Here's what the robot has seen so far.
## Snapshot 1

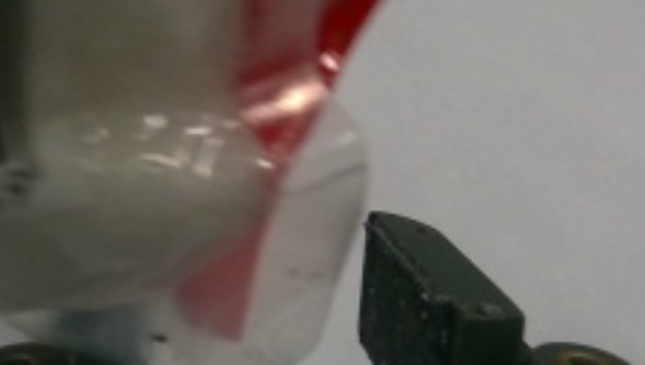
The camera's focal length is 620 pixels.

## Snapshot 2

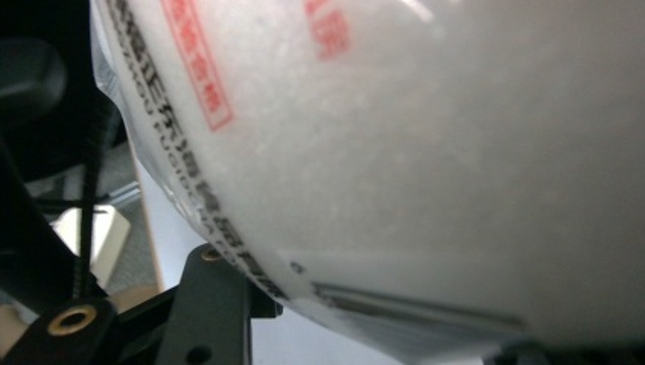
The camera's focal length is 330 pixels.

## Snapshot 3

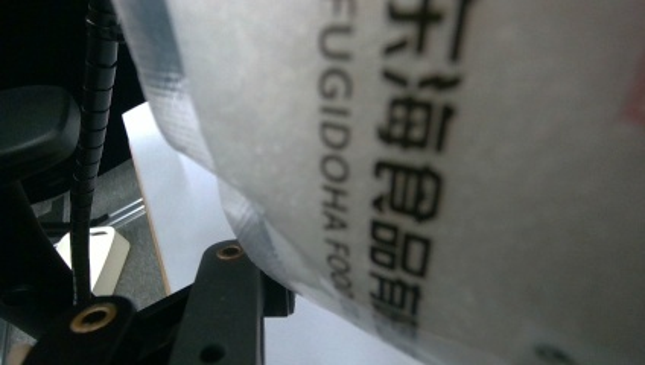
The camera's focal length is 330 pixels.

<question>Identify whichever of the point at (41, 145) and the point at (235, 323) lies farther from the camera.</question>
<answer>point at (41, 145)</answer>
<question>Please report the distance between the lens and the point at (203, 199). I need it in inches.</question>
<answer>10.2</answer>
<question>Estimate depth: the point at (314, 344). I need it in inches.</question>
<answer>7.0</answer>
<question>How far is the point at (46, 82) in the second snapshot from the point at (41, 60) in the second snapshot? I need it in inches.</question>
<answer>0.9</answer>
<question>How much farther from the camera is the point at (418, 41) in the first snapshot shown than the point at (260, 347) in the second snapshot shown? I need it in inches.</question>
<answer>2.2</answer>
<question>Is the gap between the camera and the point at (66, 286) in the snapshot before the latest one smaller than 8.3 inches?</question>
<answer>No</answer>
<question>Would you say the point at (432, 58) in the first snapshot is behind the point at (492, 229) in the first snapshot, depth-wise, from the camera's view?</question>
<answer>Yes</answer>
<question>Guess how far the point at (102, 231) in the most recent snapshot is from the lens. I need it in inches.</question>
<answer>41.4</answer>
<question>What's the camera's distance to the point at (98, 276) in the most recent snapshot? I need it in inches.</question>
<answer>36.9</answer>
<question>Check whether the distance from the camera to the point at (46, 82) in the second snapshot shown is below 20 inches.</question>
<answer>Yes</answer>
